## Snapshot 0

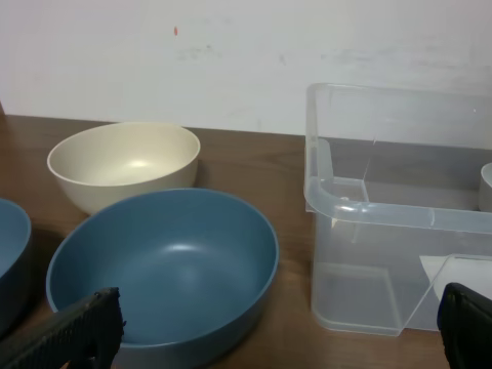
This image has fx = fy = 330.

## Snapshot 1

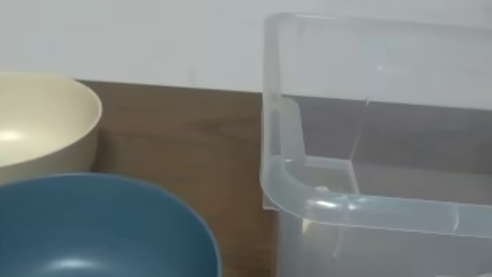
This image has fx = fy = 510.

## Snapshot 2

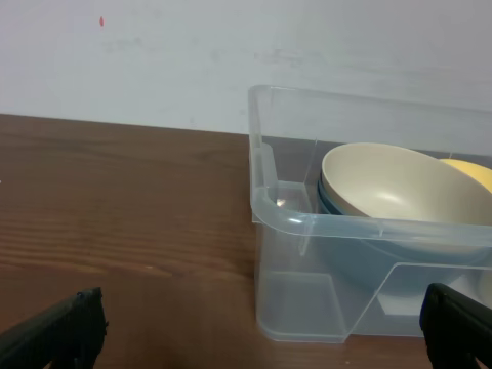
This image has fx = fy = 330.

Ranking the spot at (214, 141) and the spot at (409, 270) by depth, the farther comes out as the spot at (214, 141).
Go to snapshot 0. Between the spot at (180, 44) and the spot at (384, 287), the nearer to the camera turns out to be the spot at (384, 287).
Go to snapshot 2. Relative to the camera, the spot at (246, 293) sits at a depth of 12.0 inches.
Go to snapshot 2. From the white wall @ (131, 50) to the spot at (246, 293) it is 17.1 inches.
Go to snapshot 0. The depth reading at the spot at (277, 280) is 12.3 inches.
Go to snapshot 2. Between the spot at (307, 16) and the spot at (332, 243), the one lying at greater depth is the spot at (307, 16).
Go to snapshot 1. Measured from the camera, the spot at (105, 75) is 23.4 inches away.
